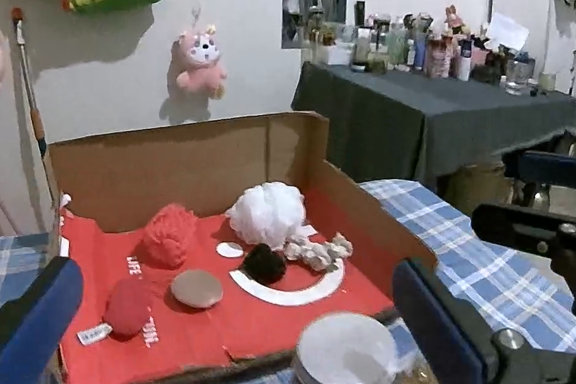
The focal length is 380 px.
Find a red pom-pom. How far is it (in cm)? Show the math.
Pixel: (168, 234)
Endpoints: (145, 226), (190, 244)
Apparent size = √((190 − 145)² + (244 − 226)²) = 48 px
Physical size ≈ 5.6 cm
Distance from the camera = focal length × physical size / apparent size = 380 × 5.6 / 48 = 44.3 cm
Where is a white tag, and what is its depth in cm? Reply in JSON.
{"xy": [90, 336], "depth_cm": 29.6}
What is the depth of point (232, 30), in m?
1.326
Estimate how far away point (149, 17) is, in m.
1.214
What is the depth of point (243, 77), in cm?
141.1
